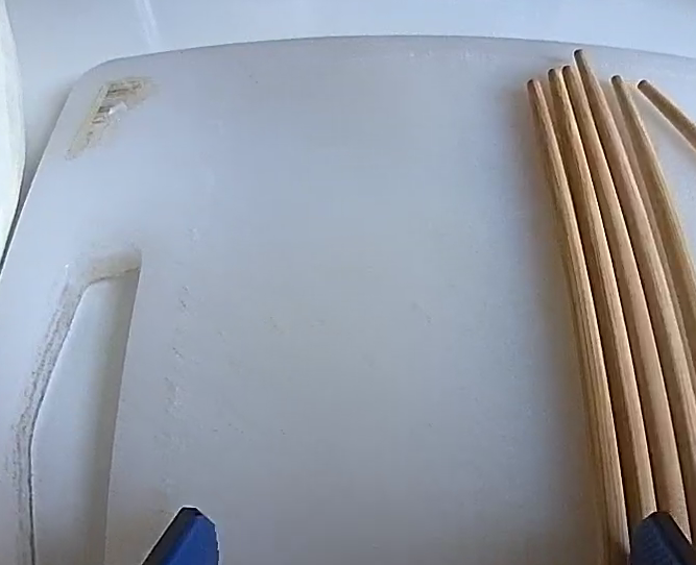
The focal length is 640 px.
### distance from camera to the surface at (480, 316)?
14.9cm

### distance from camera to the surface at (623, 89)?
18.6cm

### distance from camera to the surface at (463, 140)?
18.0cm

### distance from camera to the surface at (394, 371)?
14.2cm

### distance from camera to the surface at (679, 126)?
18.2cm

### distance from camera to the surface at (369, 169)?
17.5cm

